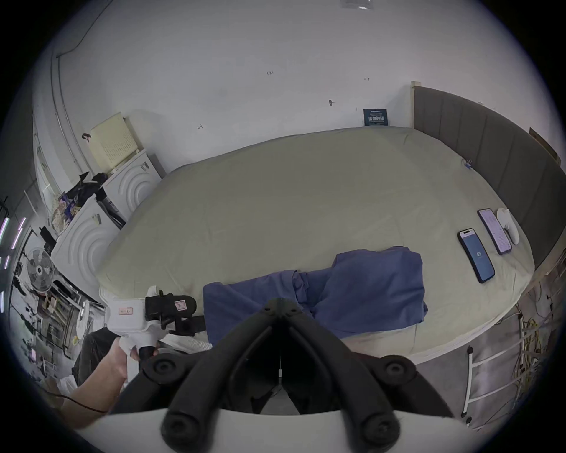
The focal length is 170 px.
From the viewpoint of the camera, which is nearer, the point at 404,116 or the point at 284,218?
the point at 284,218

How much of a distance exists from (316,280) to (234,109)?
120.8 centimetres

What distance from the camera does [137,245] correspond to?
59.7cm

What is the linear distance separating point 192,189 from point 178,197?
0.089 metres

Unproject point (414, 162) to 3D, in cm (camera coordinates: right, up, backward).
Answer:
(51.1, 24.9, -48.9)

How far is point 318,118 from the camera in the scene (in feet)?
3.154

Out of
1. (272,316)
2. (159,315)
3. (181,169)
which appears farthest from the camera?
(181,169)

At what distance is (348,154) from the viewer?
2.121 feet

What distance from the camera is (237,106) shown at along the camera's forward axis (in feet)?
3.091

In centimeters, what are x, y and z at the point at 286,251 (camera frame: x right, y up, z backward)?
(0.9, -5.6, -38.4)

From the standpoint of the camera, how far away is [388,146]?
62.5 centimetres

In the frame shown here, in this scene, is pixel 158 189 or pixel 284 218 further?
pixel 158 189

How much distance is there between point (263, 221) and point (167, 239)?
15.77 inches

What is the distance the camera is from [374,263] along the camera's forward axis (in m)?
0.246

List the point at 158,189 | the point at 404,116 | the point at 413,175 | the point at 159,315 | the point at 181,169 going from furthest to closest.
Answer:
the point at 181,169
the point at 158,189
the point at 404,116
the point at 413,175
the point at 159,315

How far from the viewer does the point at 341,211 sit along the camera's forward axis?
42.3cm

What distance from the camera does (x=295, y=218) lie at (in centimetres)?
44.9

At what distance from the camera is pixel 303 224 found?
428 millimetres

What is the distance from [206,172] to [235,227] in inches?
24.92

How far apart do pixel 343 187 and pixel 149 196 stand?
1329 mm

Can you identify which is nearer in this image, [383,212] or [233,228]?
[383,212]

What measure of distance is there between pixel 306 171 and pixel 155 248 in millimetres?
668

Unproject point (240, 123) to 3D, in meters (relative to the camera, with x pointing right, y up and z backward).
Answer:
(-0.302, 0.739, -1.034)
